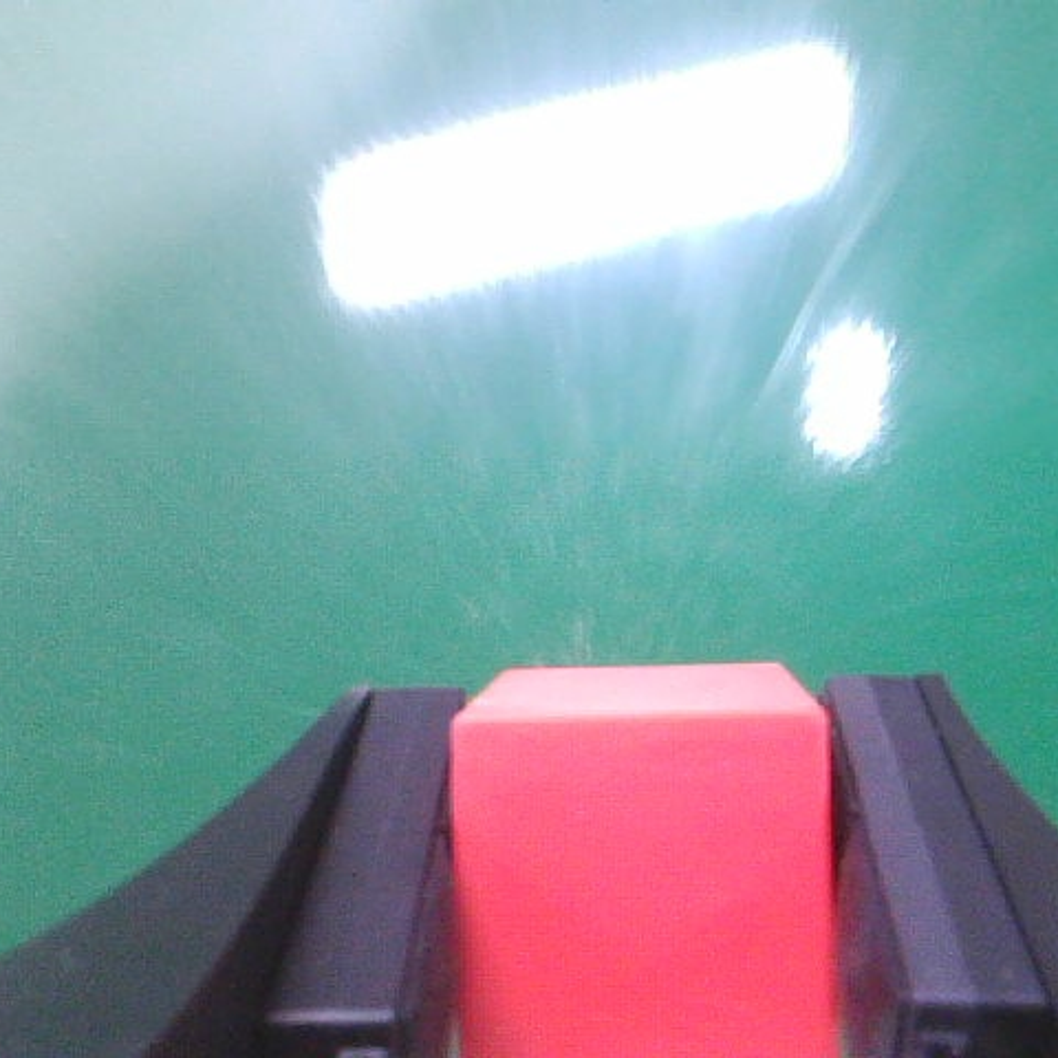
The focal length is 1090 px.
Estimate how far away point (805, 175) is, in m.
0.33
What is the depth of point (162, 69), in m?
0.36
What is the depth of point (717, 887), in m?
0.10
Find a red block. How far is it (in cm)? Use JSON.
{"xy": [642, 810], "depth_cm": 9.7}
